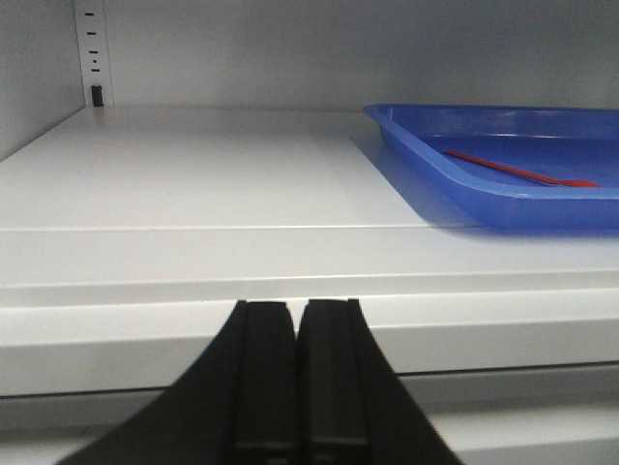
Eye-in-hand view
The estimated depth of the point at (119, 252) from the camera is 23 centimetres.
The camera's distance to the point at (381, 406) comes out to 8 centimetres.
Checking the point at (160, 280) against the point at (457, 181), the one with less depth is the point at (160, 280).
